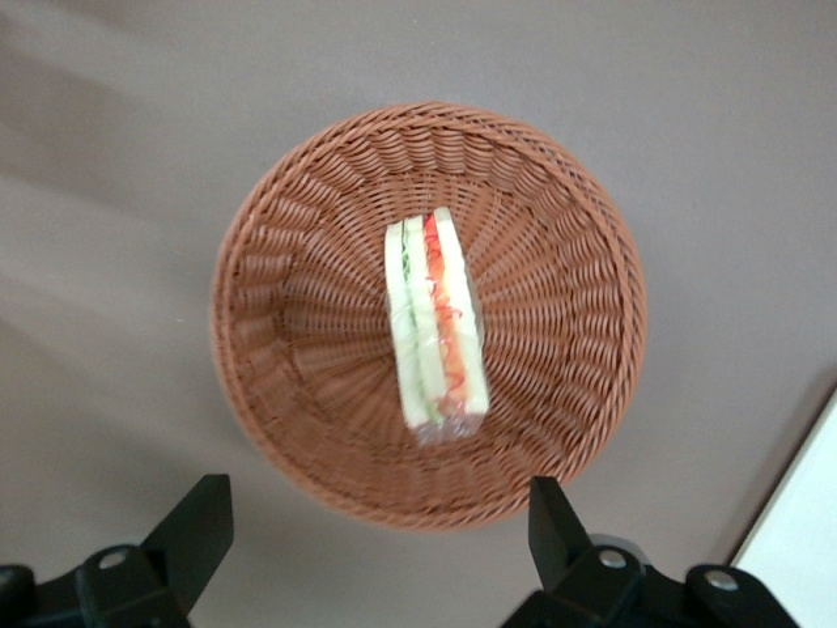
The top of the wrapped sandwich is five inches above the table.
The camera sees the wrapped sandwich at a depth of twelve inches.
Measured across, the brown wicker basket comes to eleven inches.
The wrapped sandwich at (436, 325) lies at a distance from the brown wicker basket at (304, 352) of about six inches.
